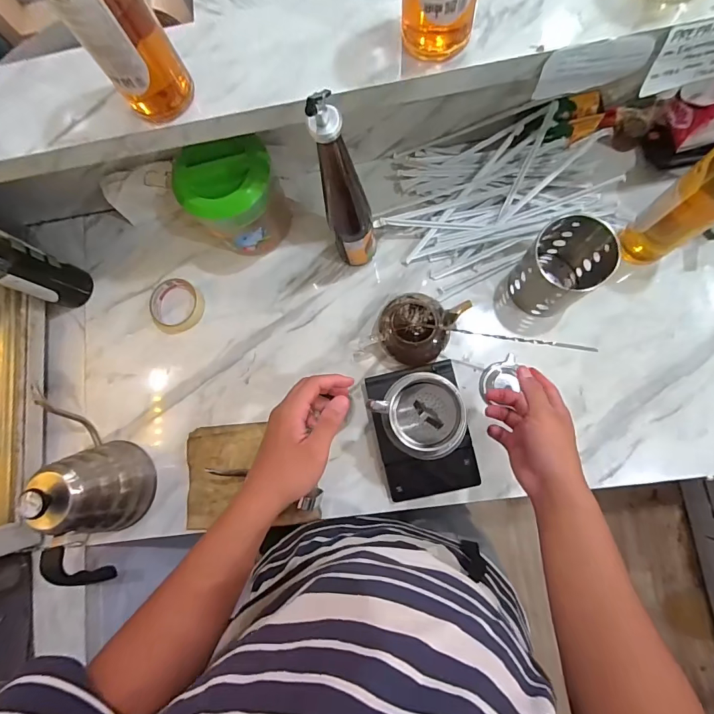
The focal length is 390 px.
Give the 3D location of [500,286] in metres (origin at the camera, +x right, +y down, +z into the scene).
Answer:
(0.223, -0.110, 0.612)

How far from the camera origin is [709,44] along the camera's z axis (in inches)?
15.67

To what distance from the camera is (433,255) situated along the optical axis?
62.8 centimetres

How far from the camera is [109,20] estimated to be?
0.320 meters

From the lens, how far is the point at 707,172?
42.4 cm

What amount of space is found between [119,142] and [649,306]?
0.725 metres

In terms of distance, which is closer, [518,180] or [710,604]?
[518,180]

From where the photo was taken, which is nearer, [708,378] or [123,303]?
[708,378]

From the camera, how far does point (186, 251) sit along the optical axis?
0.686 metres

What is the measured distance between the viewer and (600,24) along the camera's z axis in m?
0.381

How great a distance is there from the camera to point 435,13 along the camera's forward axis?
13.89 inches

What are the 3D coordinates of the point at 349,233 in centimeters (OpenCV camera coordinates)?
(-1.0, -17.0, 54.1)

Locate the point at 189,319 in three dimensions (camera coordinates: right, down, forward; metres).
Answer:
(-0.280, -0.063, 0.658)

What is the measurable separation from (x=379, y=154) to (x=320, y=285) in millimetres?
235

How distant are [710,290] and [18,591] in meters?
1.129

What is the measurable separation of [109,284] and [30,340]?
14.8 cm

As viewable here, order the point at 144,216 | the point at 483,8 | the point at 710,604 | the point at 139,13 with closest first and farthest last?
the point at 139,13, the point at 483,8, the point at 144,216, the point at 710,604

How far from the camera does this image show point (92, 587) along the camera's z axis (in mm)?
613

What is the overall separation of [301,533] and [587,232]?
0.595 meters

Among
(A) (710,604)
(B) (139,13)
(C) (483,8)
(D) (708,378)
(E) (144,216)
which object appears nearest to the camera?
(B) (139,13)

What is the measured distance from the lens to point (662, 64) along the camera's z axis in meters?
0.408

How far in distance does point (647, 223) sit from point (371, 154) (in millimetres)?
412

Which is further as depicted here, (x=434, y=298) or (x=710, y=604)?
(x=710, y=604)
